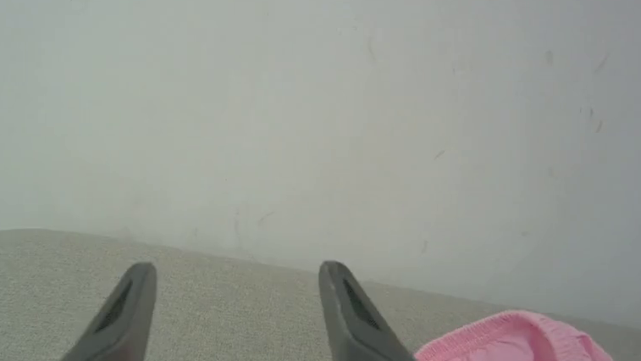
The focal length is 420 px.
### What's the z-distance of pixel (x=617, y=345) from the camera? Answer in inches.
Close to 17.5 inches.

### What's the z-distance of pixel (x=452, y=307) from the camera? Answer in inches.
Close to 17.3 inches.

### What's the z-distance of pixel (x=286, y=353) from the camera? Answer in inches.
Close to 11.8 inches.

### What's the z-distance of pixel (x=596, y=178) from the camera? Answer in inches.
Close to 23.1 inches.

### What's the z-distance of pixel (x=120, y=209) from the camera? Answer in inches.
Close to 21.7 inches.

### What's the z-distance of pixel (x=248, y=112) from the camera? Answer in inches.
Close to 20.4 inches.

